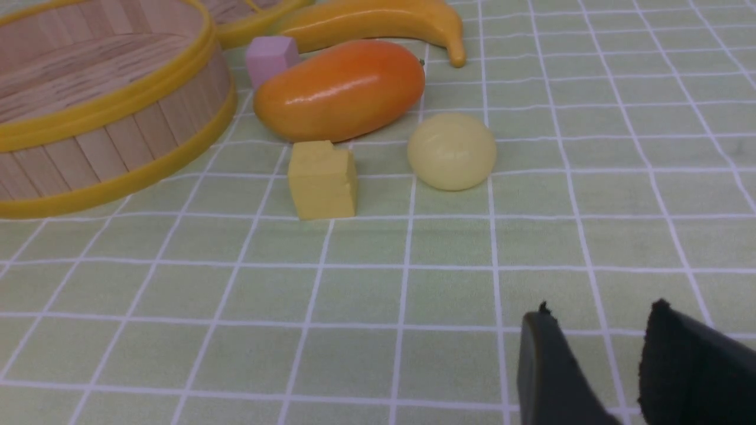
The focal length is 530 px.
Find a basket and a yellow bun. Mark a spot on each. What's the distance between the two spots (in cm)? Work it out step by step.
Basket: pixel (119, 90), depth ≈ 33.5 cm
Yellow bun: pixel (452, 140), depth ≈ 32.2 cm
Offset in the image plane ≈ 20.8 cm
Depth offset = 33.5 − 32.2 = 1.3 cm
Straight-line distance = √(offset in the image plane² + depth offset²) = √(20.8² + 1.3²) = 20.8 cm
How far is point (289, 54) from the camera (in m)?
0.432
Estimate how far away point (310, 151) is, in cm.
32.6
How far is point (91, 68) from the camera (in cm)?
45.5
